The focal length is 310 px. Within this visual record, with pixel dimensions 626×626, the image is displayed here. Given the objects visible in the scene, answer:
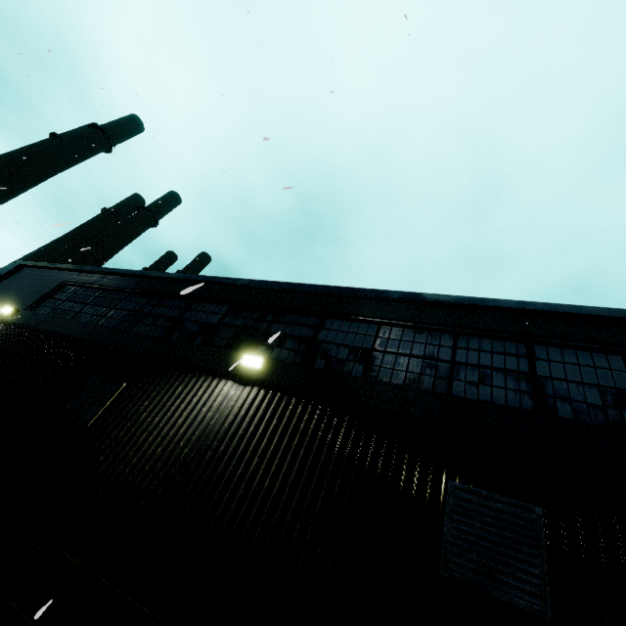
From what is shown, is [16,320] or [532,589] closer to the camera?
[532,589]

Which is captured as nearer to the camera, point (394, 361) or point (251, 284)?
point (394, 361)

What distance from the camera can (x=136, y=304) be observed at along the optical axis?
9.14m

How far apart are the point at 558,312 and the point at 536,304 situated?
0.35 m

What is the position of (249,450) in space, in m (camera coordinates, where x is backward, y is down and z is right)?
(-4.98, 2.19, -1.00)

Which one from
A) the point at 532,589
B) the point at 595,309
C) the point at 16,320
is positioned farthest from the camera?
the point at 16,320

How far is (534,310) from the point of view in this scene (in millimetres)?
5676

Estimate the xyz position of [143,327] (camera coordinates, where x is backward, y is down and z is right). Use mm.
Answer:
(-8266, 375, -4482)

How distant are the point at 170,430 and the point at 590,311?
758cm

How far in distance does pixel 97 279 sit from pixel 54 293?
170cm

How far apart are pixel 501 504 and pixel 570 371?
2.57 m

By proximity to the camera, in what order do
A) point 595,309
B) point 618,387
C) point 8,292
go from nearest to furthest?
point 618,387 → point 595,309 → point 8,292

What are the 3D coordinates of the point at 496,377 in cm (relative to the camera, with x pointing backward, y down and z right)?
(-516, 106, 302)

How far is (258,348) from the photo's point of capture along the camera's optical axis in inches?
267

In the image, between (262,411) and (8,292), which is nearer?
(262,411)

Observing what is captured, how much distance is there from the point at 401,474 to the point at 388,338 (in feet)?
8.55

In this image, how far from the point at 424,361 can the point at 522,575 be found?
9.97 ft

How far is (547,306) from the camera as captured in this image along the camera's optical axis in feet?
18.4

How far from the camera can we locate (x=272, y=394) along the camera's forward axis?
567 centimetres

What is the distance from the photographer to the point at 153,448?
538 centimetres

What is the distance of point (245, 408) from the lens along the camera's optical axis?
219 inches

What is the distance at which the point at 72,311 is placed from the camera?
9633mm

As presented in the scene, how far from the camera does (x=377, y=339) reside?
627cm
